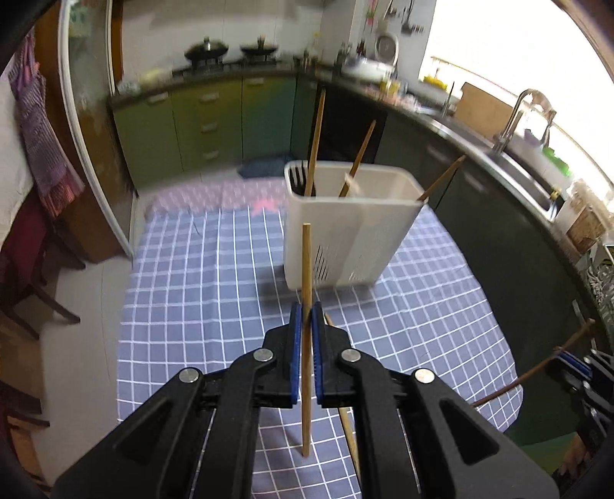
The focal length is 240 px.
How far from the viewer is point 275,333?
0.322ft

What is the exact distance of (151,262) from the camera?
0.32m

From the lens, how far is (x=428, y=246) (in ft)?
1.33

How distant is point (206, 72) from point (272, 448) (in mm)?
1800

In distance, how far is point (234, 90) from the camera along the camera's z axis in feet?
4.04

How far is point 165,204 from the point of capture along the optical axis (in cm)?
40.3

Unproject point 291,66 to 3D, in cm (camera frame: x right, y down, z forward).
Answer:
(-10.2, -140.7, 139.1)

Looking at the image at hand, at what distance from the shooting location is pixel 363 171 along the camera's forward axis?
0.25 meters

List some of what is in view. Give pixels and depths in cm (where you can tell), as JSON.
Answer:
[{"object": "dark stick", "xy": [535, 370]}, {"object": "pale chopstick", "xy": [306, 269]}, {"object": "caddy", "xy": [345, 227], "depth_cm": 22.6}, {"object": "cloth", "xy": [192, 288], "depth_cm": 30.0}]

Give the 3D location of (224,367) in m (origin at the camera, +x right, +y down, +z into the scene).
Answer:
(-0.094, 0.135, 0.240)

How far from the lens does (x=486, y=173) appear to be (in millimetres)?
581

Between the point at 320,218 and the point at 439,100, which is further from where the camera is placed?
the point at 439,100

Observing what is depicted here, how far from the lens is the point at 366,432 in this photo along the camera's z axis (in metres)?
0.05

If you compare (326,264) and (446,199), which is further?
(446,199)

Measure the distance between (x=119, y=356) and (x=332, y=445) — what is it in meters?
0.28

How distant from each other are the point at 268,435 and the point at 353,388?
0.673 feet

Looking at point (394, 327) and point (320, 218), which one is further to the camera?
point (394, 327)

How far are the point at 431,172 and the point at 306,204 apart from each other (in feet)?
2.71
